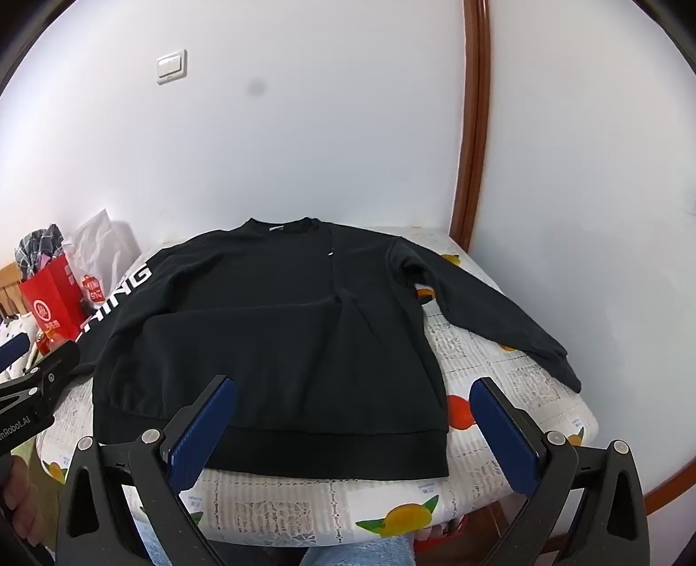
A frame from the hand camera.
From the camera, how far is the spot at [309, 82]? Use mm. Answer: 545 mm
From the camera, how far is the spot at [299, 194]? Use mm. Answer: 704 mm
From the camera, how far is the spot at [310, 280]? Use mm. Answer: 516 mm
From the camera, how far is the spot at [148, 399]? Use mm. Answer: 268 mm
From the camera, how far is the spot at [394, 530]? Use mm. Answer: 179 mm
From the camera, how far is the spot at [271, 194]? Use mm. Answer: 693 mm
